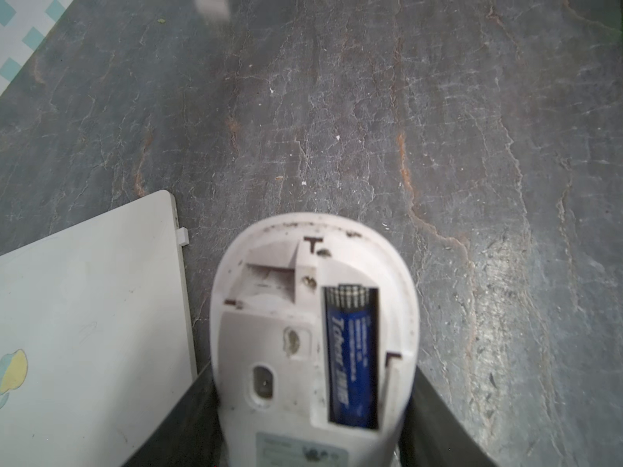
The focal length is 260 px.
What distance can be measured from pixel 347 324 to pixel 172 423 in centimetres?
5.1

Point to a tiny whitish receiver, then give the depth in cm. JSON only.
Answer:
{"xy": [182, 236], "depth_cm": 22.9}

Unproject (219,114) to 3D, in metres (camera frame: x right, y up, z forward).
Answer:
(-0.099, 0.121, 0.277)

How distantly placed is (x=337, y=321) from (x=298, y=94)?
0.253 m

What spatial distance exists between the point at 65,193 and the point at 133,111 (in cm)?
11.3

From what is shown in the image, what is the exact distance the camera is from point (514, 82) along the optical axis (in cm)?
23.0

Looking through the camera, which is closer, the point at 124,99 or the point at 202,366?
the point at 202,366

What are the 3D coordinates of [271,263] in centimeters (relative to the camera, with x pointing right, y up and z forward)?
(-1.1, -0.7, 7.1)

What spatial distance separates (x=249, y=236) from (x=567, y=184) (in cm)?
24.5

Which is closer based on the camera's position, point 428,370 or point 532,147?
point 428,370

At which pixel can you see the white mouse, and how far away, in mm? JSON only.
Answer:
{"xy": [314, 315], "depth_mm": 68}

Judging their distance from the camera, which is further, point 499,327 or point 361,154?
point 361,154

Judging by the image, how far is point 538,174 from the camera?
0.202 m

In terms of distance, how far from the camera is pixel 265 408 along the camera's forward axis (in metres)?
0.072

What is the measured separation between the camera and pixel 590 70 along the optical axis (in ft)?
0.727

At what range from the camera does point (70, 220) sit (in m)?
0.268

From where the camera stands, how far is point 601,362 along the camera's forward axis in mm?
163

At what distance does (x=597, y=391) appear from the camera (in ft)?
0.521

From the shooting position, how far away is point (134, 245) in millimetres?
231
